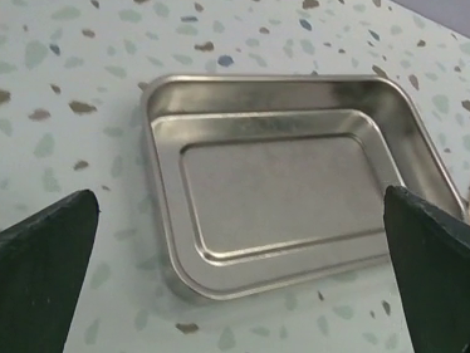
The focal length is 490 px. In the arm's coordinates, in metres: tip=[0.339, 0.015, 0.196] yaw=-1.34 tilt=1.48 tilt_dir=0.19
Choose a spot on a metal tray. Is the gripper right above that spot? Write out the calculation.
Metal tray: at (275, 167)
Spot straight below the gripper: (136, 332)
Offset right in the picture ~ 0.092 m
Offset up in the picture ~ 0.132 m
Picture right, in the arm's axes = (cos(yaw), sin(yaw)) = (cos(-1.34), sin(-1.34)) = (0.229, -0.973)
Picture up, in the arm's axes = (-sin(yaw), cos(yaw)) = (0.973, 0.229)
Move = offset right * picture right + offset up * picture up = 0.092 * (0.229, -0.973) + 0.132 * (0.973, 0.229) = (0.150, -0.059) m
Target = tip + move = (0.339, 0.015) + (0.150, -0.059) = (0.489, -0.044) m
Length of the move = sqrt(0.150**2 + (-0.059)**2) = 0.161 m
Lined up (within 0.02 m)? 0.161 >= 0.02, so no
